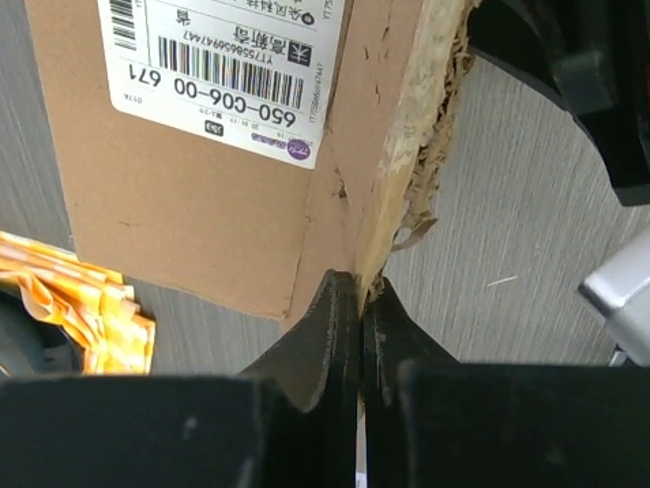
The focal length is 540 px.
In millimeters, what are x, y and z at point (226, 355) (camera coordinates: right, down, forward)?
(-96, 109, 547)

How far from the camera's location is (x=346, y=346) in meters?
0.092

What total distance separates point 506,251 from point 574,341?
0.349ft

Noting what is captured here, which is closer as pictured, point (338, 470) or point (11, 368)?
point (338, 470)

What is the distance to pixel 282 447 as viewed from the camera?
3.9 cm

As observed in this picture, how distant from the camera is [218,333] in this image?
20.84 inches

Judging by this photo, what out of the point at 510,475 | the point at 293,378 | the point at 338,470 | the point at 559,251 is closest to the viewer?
the point at 510,475

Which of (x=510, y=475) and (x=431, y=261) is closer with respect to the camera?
(x=510, y=475)

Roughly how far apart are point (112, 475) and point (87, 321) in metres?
0.549

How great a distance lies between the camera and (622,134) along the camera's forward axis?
6.36 inches

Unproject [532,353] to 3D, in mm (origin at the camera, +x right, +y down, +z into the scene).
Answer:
(175, 92, 442)

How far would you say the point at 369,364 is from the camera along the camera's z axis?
0.082m

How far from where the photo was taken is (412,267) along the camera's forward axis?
0.419 meters

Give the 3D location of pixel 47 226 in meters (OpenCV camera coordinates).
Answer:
(-0.248, -0.016, 0.498)

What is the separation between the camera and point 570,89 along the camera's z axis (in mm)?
118

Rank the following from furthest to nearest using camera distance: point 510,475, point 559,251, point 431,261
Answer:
point 431,261
point 559,251
point 510,475

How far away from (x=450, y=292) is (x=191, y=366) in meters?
0.293

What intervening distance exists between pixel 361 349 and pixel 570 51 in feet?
0.258

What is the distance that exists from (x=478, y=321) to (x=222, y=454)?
0.427m

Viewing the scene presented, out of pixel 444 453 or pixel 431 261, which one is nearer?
pixel 444 453

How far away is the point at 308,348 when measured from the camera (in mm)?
91

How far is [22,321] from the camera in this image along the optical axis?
53.9 cm

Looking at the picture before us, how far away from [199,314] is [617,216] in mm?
370
